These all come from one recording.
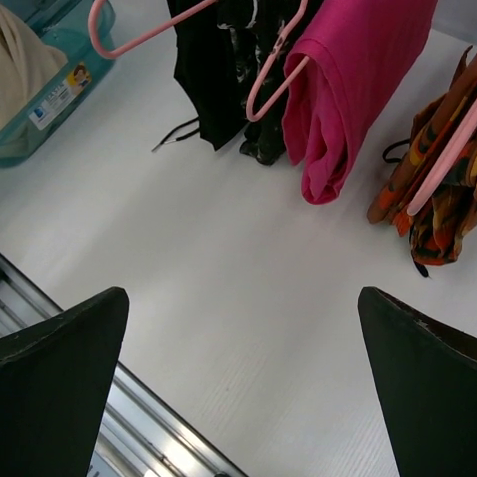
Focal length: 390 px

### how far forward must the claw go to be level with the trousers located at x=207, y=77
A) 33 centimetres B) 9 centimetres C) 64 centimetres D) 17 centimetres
A

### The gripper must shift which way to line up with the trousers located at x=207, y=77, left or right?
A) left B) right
A

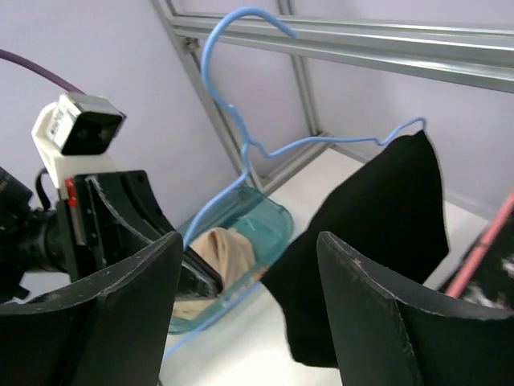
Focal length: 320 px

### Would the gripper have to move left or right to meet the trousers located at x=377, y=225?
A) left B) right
B

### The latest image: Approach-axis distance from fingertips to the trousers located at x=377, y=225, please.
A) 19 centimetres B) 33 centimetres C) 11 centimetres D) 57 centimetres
C

